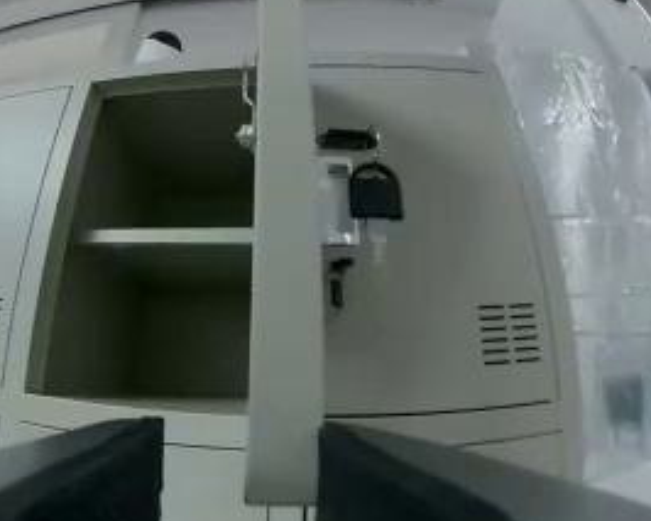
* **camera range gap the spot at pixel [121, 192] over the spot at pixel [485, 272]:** 5.3 inches
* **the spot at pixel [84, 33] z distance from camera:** 40.8 inches
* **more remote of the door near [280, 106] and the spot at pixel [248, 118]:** The spot at pixel [248, 118]
